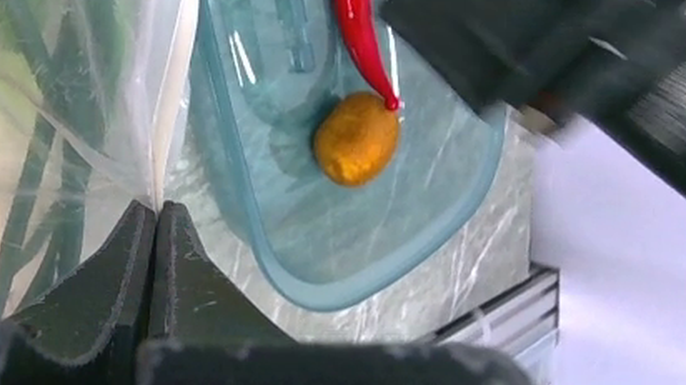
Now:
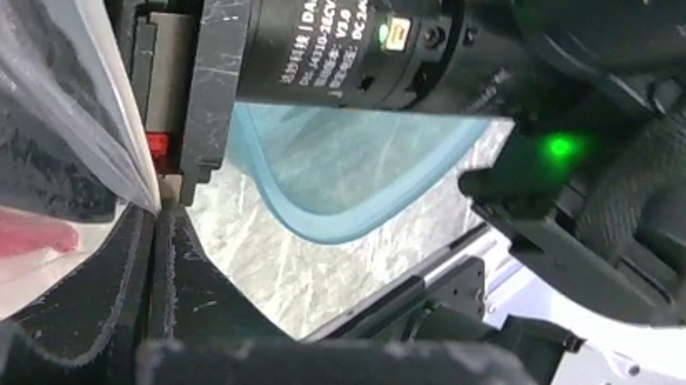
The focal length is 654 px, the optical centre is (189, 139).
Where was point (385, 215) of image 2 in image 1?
[373, 288]
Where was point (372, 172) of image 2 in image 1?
[362, 251]
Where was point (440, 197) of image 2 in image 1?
[427, 283]
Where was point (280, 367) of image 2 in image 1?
on the gripper
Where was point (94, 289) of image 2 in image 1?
on the gripper
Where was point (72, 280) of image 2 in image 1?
on the gripper
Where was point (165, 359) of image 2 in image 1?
on the gripper
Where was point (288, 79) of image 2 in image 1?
moved
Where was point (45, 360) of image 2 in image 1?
on the gripper
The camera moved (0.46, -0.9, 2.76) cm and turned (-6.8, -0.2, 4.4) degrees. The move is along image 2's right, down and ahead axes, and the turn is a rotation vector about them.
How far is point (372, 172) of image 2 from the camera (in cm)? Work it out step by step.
Same point in image 1: (362, 251)
Lens distortion: small
Corrected for the turn = (362, 251) rotated by (6.8, 0.2, -4.4) degrees = (367, 159)
Shift in y = 159 - 172 = -13 px
Pixels from centre = 159 - 139 = 20 px
Depth = (focal length × move down - pixels from centre × move ahead) / shift = (654 × (-0.9) - 20 × 2.76) / (-13) = (-588.6 - 55.2) / (-13) = -643.8 / (-13) = 49.5 cm
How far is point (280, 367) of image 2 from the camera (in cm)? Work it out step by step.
Same point in image 1: it moves with the camera, so can't triangulate
Depth by eye ≈ 3.2 cm
